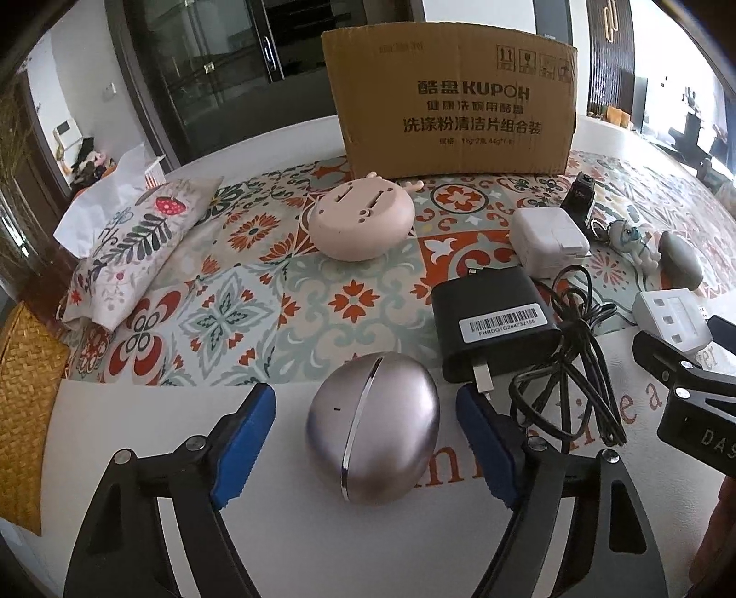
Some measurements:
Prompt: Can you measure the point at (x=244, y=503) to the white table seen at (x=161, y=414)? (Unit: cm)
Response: roughly 8.4 cm

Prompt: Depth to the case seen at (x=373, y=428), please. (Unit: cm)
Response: roughly 9.4 cm

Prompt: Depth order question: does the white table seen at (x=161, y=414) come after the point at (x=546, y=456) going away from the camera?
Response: yes

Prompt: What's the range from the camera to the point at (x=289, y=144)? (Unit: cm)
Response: roughly 40.3 cm

